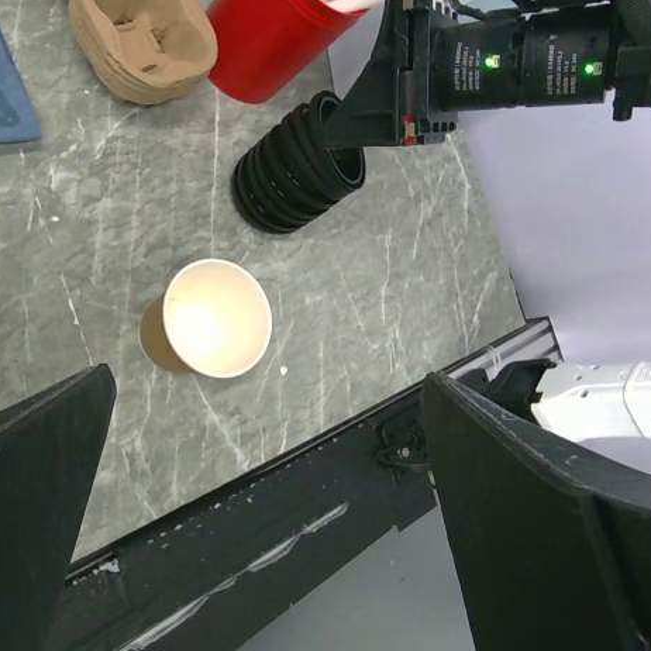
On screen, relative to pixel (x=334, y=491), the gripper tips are higher.
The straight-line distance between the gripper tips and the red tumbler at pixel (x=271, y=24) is 420 millimetres.
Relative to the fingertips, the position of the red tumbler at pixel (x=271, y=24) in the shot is higher.
